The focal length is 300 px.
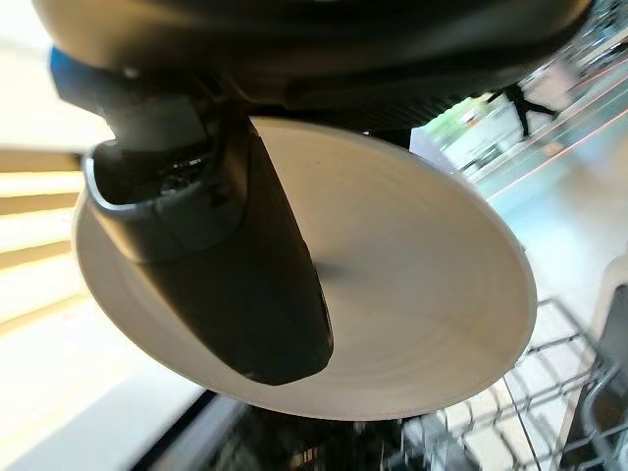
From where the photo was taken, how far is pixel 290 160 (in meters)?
0.09

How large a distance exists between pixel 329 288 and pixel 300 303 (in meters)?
0.09

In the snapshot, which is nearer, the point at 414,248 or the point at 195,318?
the point at 195,318

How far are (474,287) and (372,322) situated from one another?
55mm

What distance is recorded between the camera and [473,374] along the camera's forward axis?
0.493ft

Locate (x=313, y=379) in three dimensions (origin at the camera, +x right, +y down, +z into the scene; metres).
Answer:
(0.000, 0.086, 0.191)

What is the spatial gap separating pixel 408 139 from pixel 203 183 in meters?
0.07

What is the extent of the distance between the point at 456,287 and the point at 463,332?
0.097 ft

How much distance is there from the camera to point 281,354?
0.07 m

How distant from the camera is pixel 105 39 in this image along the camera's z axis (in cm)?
3.9

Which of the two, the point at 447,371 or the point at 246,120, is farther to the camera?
the point at 447,371

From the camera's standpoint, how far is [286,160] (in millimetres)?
85

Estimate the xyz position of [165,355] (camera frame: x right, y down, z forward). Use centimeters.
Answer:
(-8.7, 6.5, 17.4)

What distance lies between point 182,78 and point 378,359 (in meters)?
0.17

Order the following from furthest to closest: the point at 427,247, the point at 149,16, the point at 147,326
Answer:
the point at 147,326
the point at 427,247
the point at 149,16

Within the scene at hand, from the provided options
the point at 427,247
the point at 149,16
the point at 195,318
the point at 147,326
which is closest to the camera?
the point at 149,16

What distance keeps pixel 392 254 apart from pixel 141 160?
0.327ft

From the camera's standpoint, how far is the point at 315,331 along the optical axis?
77 mm

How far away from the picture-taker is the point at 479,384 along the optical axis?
0.15 meters

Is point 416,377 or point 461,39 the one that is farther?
point 416,377

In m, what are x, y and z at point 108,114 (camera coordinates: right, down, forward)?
(-0.032, -0.021, 0.047)

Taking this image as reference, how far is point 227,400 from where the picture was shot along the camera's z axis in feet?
0.83

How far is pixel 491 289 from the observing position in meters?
0.12
